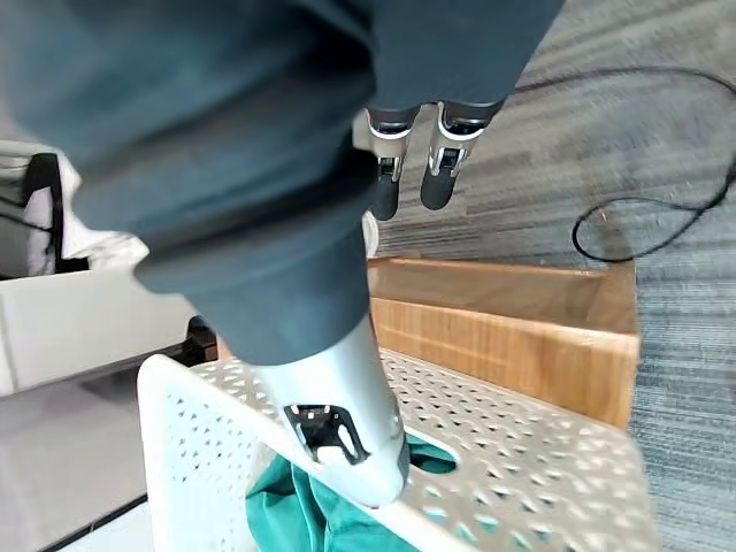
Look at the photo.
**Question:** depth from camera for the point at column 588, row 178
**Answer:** Roughly 21.9 inches.

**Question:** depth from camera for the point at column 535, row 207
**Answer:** Roughly 24.0 inches.

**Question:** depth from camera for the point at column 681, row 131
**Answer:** Roughly 19.0 inches.

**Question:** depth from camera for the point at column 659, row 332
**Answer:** Roughly 20.9 inches.

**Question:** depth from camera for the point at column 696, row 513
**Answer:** Roughly 21.0 inches.

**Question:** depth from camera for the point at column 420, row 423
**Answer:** Roughly 7.1 inches.

